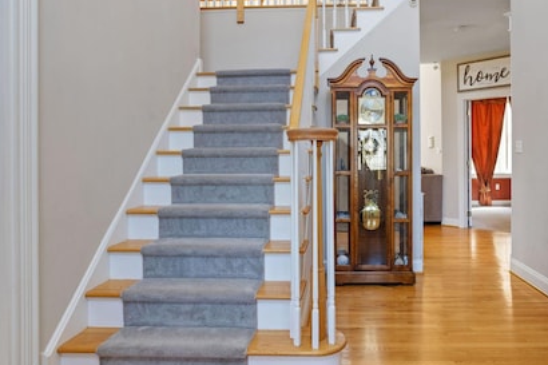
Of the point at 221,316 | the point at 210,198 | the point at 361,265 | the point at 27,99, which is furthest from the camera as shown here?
the point at 361,265

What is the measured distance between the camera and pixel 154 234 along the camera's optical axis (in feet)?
9.74

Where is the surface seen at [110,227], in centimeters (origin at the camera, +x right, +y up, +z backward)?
(-93, -26, -280)

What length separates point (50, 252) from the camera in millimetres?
2230

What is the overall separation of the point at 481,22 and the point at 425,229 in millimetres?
3138

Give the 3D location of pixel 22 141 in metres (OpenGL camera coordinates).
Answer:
(-1.01, 0.17, -2.00)

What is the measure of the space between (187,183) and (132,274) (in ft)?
2.32

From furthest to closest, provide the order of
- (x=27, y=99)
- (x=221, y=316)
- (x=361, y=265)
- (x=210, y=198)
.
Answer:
(x=361, y=265), (x=210, y=198), (x=221, y=316), (x=27, y=99)

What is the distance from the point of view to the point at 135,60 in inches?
122

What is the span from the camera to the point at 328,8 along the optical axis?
530 centimetres

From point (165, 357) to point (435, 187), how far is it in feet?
19.0

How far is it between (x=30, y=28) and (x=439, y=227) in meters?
6.06

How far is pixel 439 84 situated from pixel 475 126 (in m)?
2.01

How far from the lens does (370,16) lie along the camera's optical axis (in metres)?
4.12

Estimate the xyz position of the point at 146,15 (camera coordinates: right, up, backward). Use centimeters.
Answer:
(-87, 116, -325)

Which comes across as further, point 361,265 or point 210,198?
point 361,265

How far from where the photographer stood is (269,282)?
2567mm

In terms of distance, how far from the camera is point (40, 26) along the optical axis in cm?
211

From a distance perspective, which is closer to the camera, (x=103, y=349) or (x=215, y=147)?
(x=103, y=349)

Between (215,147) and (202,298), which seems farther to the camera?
(215,147)

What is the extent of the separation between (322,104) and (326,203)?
2293 millimetres

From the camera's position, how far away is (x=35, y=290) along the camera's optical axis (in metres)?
2.09

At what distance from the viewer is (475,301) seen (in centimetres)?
330
